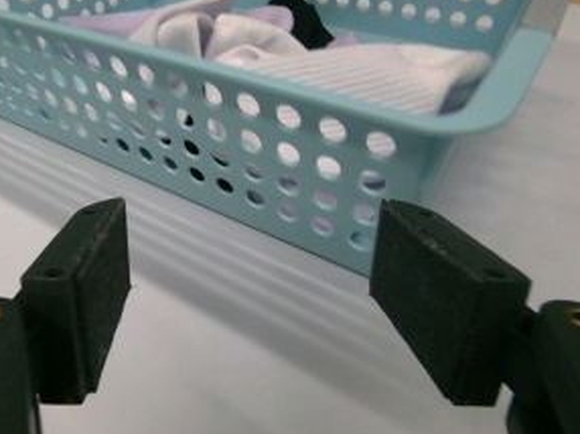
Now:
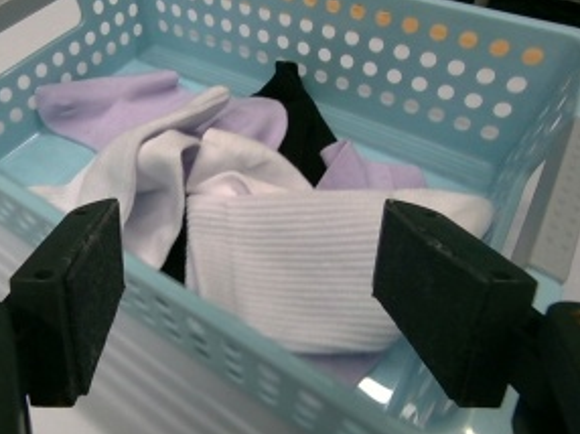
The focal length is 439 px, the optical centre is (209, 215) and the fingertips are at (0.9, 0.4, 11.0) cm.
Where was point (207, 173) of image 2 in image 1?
[222, 48]
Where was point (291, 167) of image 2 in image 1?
[298, 43]
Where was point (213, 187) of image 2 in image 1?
[228, 60]
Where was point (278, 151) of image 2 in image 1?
[286, 32]
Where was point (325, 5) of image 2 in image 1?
out of view
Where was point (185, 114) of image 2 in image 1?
[200, 1]
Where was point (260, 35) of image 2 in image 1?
out of view
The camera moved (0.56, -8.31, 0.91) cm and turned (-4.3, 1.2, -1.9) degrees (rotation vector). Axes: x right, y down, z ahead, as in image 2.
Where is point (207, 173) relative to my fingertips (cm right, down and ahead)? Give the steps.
In image 1: (222, 48)
Lens distortion: small
Corrected for the turn = (222, 48) rotated by (4.3, -1.2, 1.9) degrees = (219, 10)
Parallax in y = 10 - 173 = -163 px
Pixels from centre = 10 - 215 = -205 px
Depth = (focal length · move down - pixels from centre · move ahead) / parallax = (439 · (-8.31) - (-205) · 0.91) / (-163) = (-3648.09 - (-186.55)) / (-163) = -3461.54 / (-163) = 21.2 cm
Right of the camera = (x - centre x) · depth / focal length = (207 - 209) · 21.2 / 439 = -0.1 cm
Down from the camera = (y - centre y) · depth / focal length = (173 - 215) · 21.2 / 439 = -2.0 cm
Offset = (right, down, depth) - fingertips = (-0.1, -2.0, 21.2) - (0.9, 0.4, 11.0) = (-1.0, -2.4, 10.2) cm
Between the fingers? no
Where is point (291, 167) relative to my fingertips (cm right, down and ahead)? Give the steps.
In image 1: (298, 43)
Lens distortion: small
Corrected for the turn = (298, 43) rotated by (4.3, -1.2, 1.9) degrees = (298, 8)
Parallax in y = 8 - 167 = -159 px
Pixels from centre = 8 - 215 = -207 px
Depth = (focal length · move down - pixels from centre · move ahead) / parallax = (439 · (-8.31) - (-207) · 0.91) / (-159) = (-3648.09 - (-188.37)) / (-159) = -3459.72 / (-159) = 21.8 cm
Right of the camera = (x - centre x) · depth / focal length = (291 - 209) · 21.8 / 439 = 4.1 cm
Down from the camera = (y - centre y) · depth / focal length = (167 - 215) · 21.8 / 439 = -2.4 cm
Offset = (right, down, depth) - fingertips = (4.1, -2.4, 21.8) - (0.9, 0.4, 11.0) = (3.2, -2.8, 10.8) cm
Between the fingers? no
